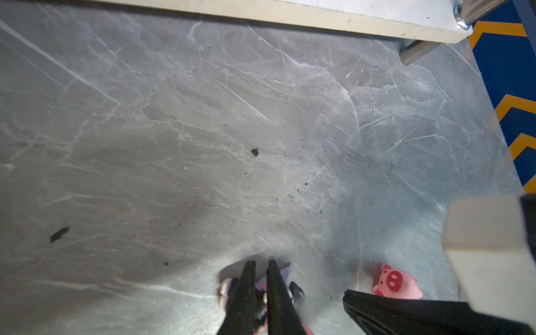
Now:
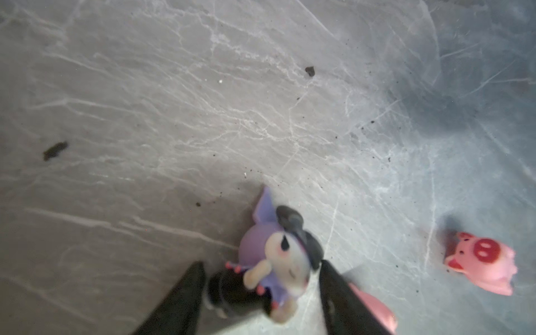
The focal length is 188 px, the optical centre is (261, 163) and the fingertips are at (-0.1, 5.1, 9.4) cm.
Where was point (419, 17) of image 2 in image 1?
[341, 100]
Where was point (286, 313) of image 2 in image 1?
out of view
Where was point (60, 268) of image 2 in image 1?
[57, 325]
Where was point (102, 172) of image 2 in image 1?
[93, 247]
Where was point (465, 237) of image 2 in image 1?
[385, 269]
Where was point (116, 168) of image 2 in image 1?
[104, 242]
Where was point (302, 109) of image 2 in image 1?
[249, 180]
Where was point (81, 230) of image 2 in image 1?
[74, 293]
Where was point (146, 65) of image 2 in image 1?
[129, 163]
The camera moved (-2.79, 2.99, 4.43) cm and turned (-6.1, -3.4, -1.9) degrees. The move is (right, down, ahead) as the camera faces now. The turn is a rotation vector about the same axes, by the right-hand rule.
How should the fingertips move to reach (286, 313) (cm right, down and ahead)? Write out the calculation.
In image 1: out of view, so can't triangulate
Estimated depth: about 7.6 cm
Right of the camera: about 1.0 cm
Down from the camera: about 5.7 cm
Offset = (right, down, depth) - fingertips = (1.0, 5.7, 7.6) - (-0.1, 5.1, 9.4) = (1.1, 0.6, -1.8) cm
Between the fingers? yes
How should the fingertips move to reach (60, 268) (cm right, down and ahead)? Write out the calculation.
In image 1: (57, 325)
Lens distortion: small
Without the rotation = (57, 325) rotated by (6.1, 3.4, 1.9) degrees = (89, 280)
Disparity in x = 89 - 60 = 29 px
Pixels from centre = 89 - 261 = -172 px
Depth = (focal length * move right - pixels from centre * move ahead) / disparity = (188 * (-2.79) - (-172) * 4.43) / 29 = (-524.52 - (-761.96)) / 29 = 237.44 / 29 = 8.2 cm
Right of the camera: about -8.8 cm
Down from the camera: about 4.3 cm
Offset = (right, down, depth) - fingertips = (-8.8, 4.3, 8.2) - (-0.1, 5.1, 9.4) = (-8.7, -0.8, -1.2) cm
Between the fingers? no
